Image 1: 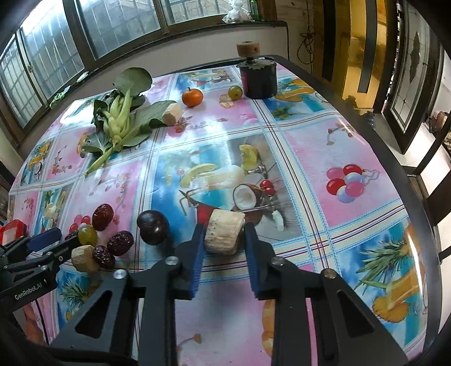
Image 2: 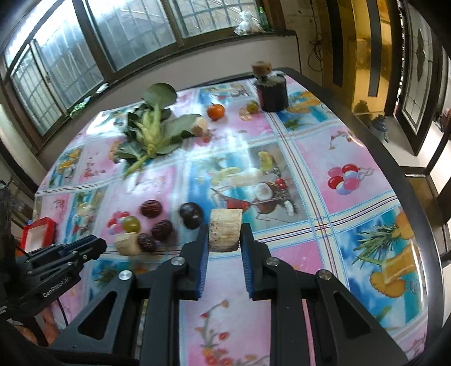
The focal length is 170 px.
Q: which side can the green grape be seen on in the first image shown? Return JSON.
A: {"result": "left"}
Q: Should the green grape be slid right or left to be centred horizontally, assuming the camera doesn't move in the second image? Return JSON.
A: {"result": "right"}
